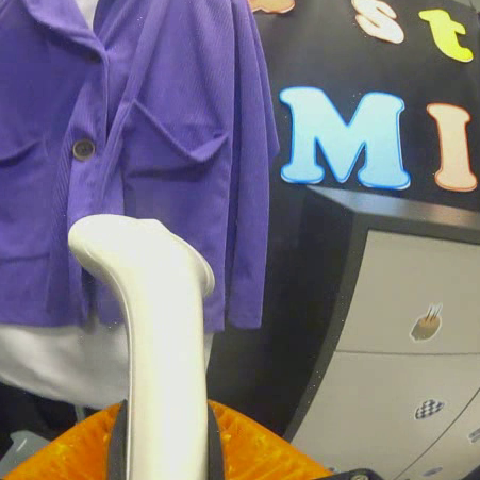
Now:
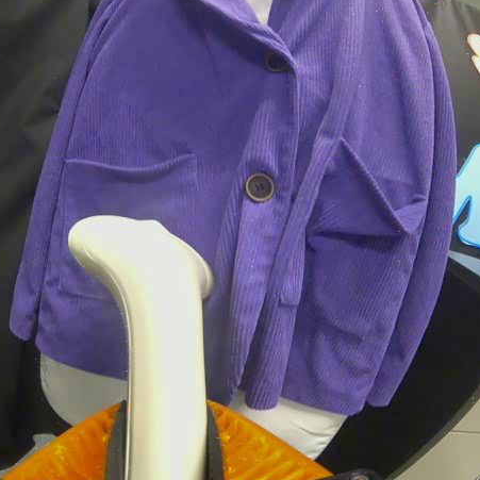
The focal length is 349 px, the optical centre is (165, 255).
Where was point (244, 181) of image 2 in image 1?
[71, 147]
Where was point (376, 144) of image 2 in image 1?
[178, 99]
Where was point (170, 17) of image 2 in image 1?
[25, 35]
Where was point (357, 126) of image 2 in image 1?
[157, 88]
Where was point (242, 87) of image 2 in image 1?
[72, 79]
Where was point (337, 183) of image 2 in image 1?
[139, 134]
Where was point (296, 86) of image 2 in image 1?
[104, 70]
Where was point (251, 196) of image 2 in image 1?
[78, 157]
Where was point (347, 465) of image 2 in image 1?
[270, 401]
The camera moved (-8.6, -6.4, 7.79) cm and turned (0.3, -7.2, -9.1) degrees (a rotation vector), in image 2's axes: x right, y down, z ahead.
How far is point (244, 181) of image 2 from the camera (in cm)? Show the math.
Same point in image 1: (71, 147)
Lens distortion: too large to triangulate
Depth by eye ≈ 24.0 cm
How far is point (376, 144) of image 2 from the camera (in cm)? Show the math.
Same point in image 1: (178, 99)
Lens distortion: too large to triangulate
Depth by eye ≈ 22.2 cm
